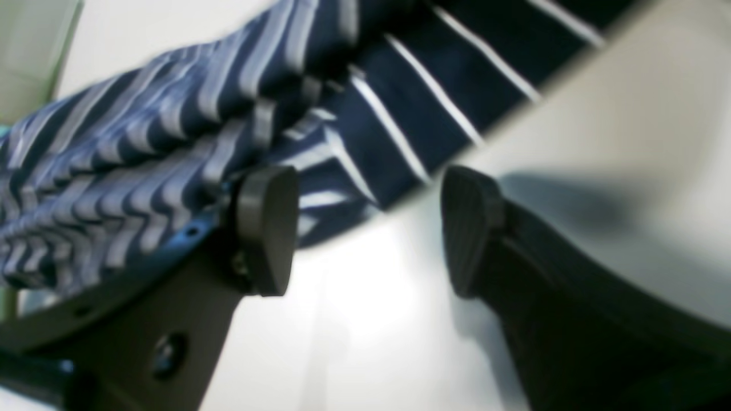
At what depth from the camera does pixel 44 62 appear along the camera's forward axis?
1.970 feet

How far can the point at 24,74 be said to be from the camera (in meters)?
0.579

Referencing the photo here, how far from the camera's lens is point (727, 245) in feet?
0.311

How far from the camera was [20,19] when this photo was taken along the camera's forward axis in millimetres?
575

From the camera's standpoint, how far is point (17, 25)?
1.877ft

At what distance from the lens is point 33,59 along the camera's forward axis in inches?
23.20

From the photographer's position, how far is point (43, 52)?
0.602 m
